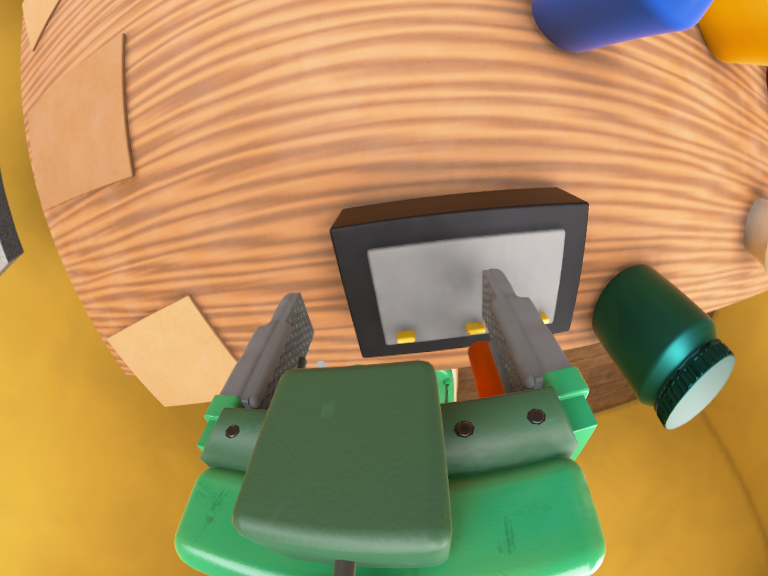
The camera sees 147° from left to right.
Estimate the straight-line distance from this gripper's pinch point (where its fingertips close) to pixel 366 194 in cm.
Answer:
8.7

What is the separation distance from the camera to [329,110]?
17.2cm

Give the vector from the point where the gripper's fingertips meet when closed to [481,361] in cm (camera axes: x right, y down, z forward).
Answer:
(4.9, 3.2, -0.1)

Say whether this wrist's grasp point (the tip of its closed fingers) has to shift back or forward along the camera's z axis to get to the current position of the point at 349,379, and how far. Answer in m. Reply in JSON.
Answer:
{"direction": "back", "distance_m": 0.105}

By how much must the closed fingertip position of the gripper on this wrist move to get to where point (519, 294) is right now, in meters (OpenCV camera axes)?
(0.081, -0.004, 0.019)

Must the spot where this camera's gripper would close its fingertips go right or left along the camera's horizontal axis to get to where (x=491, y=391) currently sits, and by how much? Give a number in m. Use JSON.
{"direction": "right", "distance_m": 0.049}

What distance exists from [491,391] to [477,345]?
3.6 cm

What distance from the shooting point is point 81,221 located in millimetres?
210

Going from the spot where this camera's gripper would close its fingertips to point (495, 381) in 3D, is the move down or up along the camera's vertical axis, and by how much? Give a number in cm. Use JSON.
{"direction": "down", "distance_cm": 4.0}

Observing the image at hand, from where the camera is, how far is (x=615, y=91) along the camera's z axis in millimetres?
144

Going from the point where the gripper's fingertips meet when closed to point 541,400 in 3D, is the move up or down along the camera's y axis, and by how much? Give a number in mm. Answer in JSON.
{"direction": "down", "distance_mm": 20}

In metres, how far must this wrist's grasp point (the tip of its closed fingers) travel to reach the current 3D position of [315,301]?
0.109

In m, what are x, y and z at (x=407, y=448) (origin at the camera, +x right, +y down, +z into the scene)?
(0.003, 0.023, 0.039)

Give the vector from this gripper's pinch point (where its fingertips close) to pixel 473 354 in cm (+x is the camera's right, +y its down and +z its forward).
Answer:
(4.7, 3.0, 0.8)

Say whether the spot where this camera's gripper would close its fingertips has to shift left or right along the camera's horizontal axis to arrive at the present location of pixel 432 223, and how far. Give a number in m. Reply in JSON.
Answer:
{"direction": "right", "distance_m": 0.022}

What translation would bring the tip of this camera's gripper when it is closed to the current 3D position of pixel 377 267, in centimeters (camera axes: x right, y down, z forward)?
(-0.8, -2.0, 1.3)

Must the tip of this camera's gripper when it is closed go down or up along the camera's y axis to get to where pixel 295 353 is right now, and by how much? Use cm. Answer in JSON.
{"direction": "down", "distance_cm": 2.4}

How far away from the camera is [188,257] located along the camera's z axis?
0.755ft
